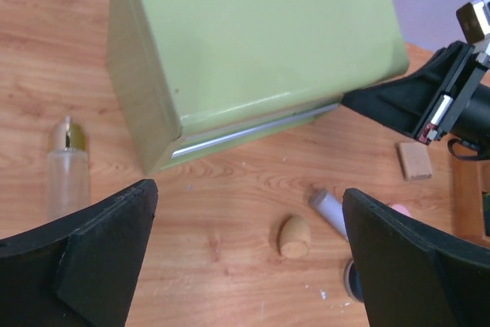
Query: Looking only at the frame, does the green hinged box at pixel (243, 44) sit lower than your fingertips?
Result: No.
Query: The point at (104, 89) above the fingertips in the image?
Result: Yes.
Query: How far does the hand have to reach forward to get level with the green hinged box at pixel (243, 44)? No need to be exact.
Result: 15 cm in the pointing direction.
